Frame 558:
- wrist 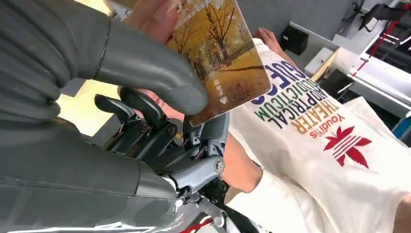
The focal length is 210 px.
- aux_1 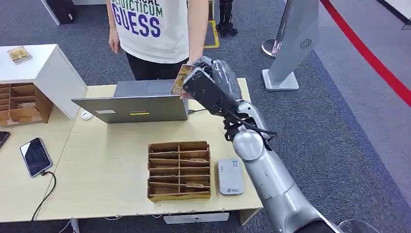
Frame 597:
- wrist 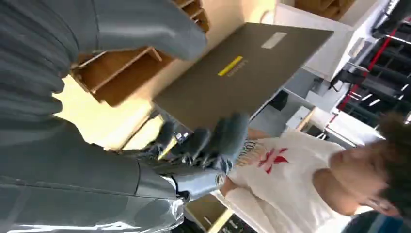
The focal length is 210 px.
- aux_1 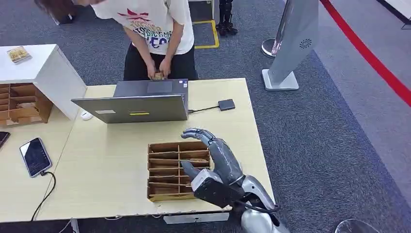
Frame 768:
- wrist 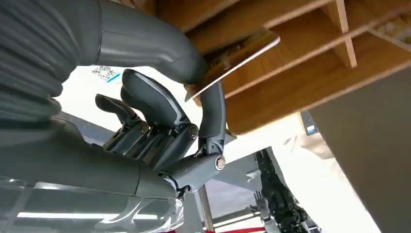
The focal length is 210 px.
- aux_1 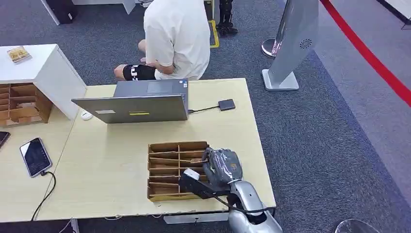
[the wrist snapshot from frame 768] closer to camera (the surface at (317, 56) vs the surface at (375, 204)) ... The surface at (317, 56)
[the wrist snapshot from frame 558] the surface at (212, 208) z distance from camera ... 1.7 metres
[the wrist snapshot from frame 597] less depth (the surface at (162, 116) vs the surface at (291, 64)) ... The surface at (291, 64)
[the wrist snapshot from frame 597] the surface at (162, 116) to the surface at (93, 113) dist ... 0.2 metres
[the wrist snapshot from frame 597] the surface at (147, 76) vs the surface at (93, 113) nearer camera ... The surface at (147, 76)
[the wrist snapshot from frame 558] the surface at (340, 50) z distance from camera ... 2.5 metres
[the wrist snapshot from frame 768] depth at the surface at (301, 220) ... 1.8 metres
